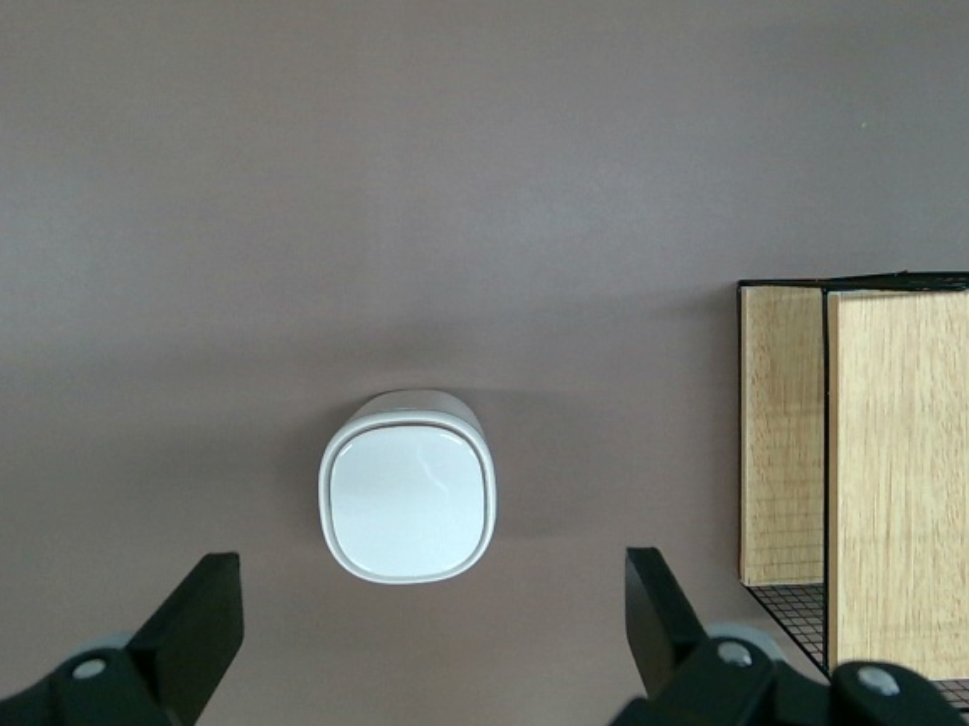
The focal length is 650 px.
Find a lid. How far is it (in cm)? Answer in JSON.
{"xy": [408, 491], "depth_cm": 48.7}
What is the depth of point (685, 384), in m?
0.625
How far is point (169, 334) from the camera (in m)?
0.609
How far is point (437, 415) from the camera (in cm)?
49.0
